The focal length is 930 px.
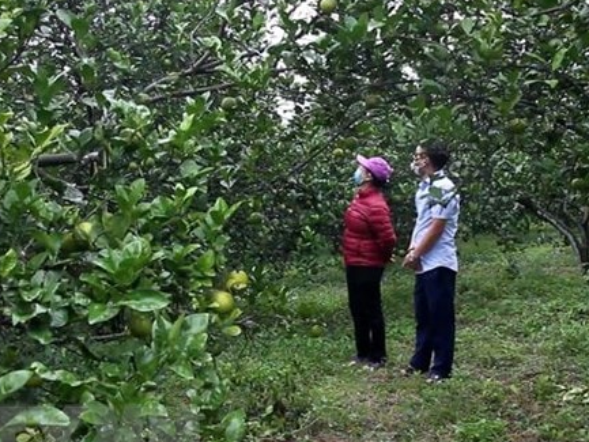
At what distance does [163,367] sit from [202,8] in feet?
8.22

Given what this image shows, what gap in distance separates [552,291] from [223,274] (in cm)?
601

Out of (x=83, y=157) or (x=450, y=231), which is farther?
(x=450, y=231)

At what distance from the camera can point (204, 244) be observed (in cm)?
205

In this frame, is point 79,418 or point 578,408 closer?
point 79,418

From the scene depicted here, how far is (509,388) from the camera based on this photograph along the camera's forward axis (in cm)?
473

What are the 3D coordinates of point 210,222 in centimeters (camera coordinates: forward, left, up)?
(196, 18, 0)

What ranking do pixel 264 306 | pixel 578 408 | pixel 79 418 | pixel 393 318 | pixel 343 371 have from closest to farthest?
pixel 79 418 < pixel 264 306 < pixel 578 408 < pixel 343 371 < pixel 393 318

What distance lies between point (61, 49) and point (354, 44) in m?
1.47

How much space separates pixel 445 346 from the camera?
4.85 metres

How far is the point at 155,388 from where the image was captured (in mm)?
1668

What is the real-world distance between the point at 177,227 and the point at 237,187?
2.05 metres

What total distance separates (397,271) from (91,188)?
26.4ft

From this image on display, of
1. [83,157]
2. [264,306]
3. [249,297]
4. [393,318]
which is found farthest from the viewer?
[393,318]

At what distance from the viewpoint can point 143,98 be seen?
3010 mm

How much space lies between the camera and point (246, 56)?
345cm

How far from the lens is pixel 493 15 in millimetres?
2589

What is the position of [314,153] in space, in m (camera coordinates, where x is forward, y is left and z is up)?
(3.66, -0.08, 0.27)

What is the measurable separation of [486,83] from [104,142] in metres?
1.36

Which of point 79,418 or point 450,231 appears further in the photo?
point 450,231

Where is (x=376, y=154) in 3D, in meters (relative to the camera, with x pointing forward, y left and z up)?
(5.78, -0.51, 0.41)

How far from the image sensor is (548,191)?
422cm

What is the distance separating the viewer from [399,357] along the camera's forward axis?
5.77m
